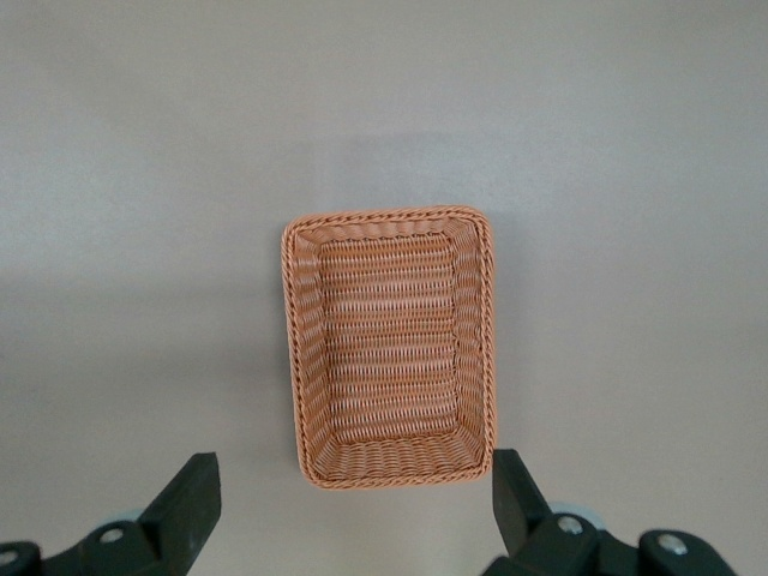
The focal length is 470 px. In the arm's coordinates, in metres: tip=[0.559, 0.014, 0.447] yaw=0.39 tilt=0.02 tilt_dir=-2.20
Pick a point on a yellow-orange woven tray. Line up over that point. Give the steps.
Yellow-orange woven tray: at (388, 287)
Spot straight below the gripper: (380, 293)
Offset right in the picture ≈ 0.010 m
Offset up in the picture ≈ 0.008 m
Picture right, in the arm's axes = (cos(yaw), sin(yaw)) = (cos(0.39), sin(0.39)) = (0.925, 0.380)
Picture up, in the arm's axes = (-sin(yaw), cos(yaw)) = (-0.380, 0.925)
Move = offset right × picture right + offset up × picture up = 0.010 × (0.925, 0.380) + 0.008 × (-0.380, 0.925) = (0.006, 0.011) m
New position = tip + move = (0.559, 0.014) + (0.006, 0.011) = (0.565, 0.025) m
Distance to move = √(0.006² + 0.011²) = 0.013 m
Lined up already (within 0.02 m)? 0.013 < 0.02, so yes
